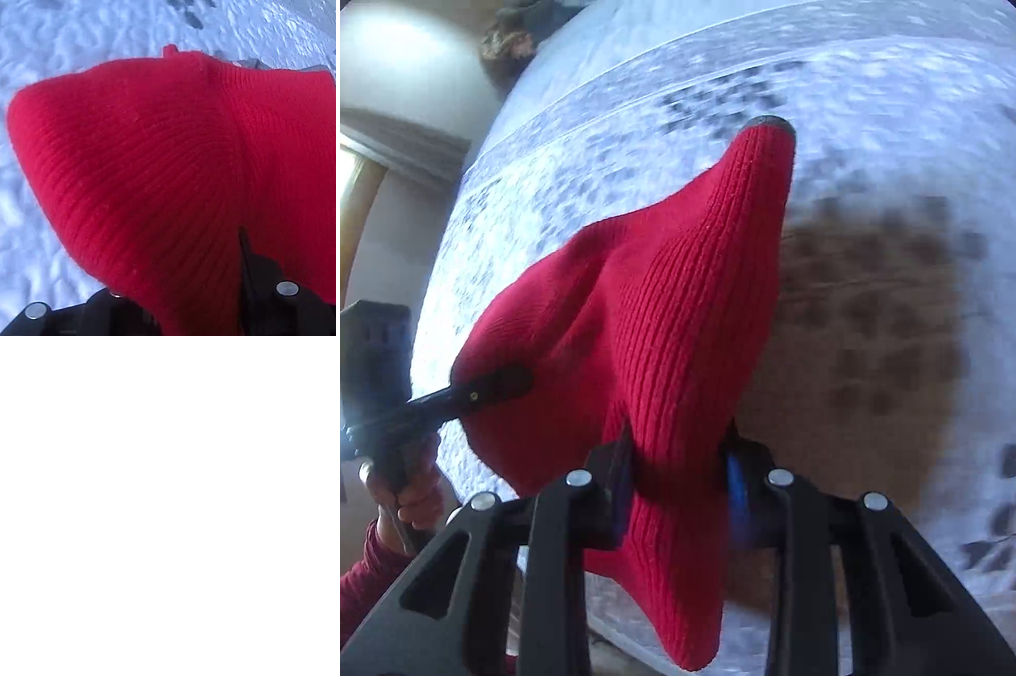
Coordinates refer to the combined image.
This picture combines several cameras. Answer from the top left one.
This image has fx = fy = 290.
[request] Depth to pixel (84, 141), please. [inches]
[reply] roughly 3 in
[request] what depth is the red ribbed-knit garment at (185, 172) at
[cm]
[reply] roughly 10 cm
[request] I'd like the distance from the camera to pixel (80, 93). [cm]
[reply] roughly 10 cm
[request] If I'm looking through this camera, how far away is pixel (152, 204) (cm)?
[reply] roughly 8 cm
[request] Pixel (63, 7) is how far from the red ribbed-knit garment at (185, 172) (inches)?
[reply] roughly 8 in
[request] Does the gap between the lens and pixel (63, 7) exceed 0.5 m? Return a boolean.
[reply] false
